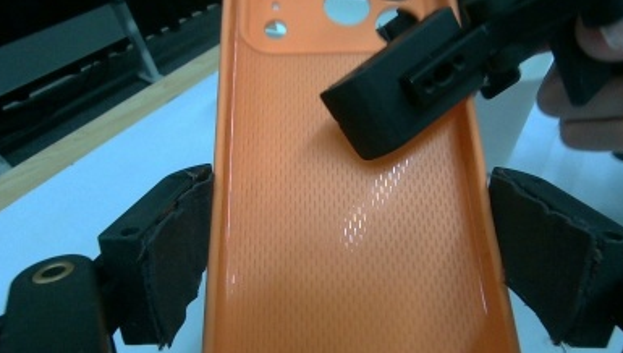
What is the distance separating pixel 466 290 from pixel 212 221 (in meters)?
0.065

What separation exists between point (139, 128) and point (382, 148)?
0.365m

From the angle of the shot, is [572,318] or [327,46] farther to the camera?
[327,46]

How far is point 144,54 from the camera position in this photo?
165.9 cm

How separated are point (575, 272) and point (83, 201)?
36.4 cm

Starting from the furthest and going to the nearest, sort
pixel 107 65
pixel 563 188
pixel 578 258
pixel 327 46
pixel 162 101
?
pixel 107 65, pixel 162 101, pixel 563 188, pixel 327 46, pixel 578 258

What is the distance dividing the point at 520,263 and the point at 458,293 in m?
0.017

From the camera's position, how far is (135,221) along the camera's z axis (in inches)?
2.65

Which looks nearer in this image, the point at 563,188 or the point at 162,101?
the point at 563,188

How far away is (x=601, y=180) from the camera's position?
27.4 cm

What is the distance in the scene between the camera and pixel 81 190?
0.331 metres

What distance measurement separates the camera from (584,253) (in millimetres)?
60

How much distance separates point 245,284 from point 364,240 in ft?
0.106

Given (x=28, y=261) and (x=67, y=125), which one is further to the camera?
(x=67, y=125)

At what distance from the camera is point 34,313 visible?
52 mm

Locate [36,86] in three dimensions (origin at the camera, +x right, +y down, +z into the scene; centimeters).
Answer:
(-137.8, -45.0, 175.5)

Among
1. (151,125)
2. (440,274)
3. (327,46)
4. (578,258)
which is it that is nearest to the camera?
(578,258)

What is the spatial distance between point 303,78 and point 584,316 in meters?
0.085

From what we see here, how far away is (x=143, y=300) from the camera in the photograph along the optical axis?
65mm

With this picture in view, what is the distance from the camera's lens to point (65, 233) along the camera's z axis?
294mm

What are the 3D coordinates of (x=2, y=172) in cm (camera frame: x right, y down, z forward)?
(-120.2, -1.6, 136.7)

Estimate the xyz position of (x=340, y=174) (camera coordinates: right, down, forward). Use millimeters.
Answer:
(8, -1, 97)

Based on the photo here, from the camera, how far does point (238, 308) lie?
8.7 cm
